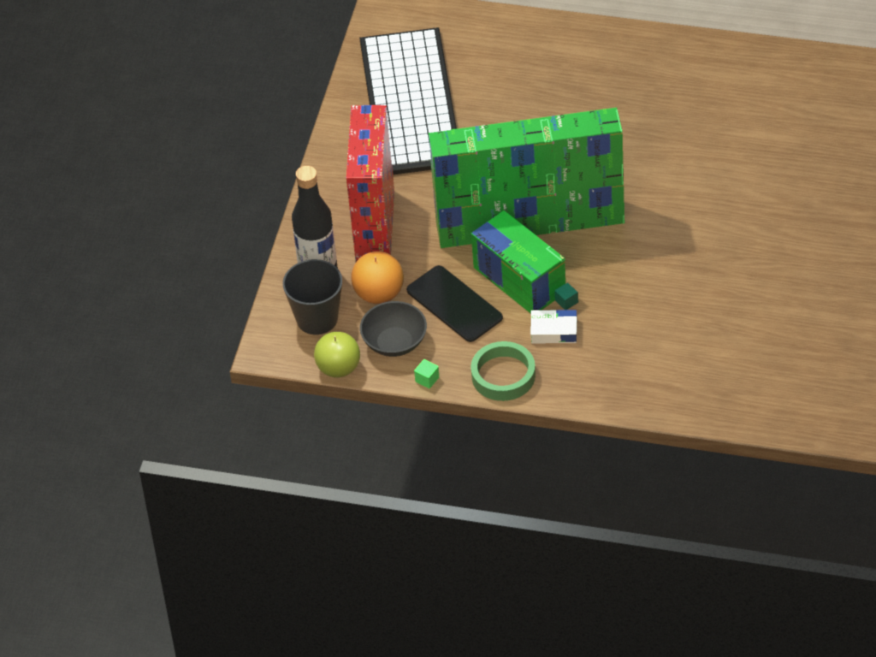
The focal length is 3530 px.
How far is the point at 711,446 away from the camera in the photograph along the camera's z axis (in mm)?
5145

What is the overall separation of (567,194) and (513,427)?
2.681 ft

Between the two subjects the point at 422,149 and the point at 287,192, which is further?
the point at 287,192

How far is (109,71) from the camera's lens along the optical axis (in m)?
6.686

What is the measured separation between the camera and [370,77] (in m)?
5.629

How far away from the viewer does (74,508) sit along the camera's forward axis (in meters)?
6.011

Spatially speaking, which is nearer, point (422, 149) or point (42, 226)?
point (422, 149)

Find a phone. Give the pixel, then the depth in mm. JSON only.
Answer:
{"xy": [454, 303], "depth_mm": 5318}

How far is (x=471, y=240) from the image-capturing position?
5.324 metres

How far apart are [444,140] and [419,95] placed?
342mm

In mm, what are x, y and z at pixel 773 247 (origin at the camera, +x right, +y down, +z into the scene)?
(511, -123, 5365)

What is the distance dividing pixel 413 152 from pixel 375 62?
0.212 meters

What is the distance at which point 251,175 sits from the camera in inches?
255.51

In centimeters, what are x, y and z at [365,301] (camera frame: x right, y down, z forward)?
(-11.0, -4.1, 534.2)

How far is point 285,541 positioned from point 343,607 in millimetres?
157

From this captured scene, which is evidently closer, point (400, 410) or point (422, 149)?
point (422, 149)

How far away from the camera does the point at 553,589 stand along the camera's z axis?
487.6 cm

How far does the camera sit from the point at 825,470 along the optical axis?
5971mm
